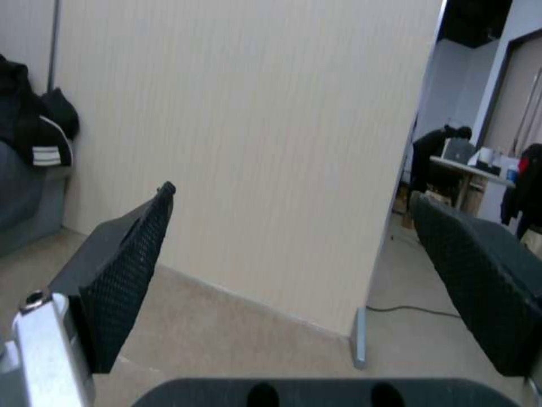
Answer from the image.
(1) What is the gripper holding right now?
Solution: The gripper isn't holding anything.
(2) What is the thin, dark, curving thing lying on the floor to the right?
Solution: A cable.
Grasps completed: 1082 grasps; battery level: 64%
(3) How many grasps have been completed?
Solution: 1082 grasps have been completed.
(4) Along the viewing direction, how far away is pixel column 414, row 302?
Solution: 1.631 m
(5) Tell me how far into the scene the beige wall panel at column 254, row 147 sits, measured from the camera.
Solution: 1.028 m
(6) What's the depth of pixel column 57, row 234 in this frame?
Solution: 1.079 m
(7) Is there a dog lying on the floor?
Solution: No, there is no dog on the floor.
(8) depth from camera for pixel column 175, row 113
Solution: 1.029 m
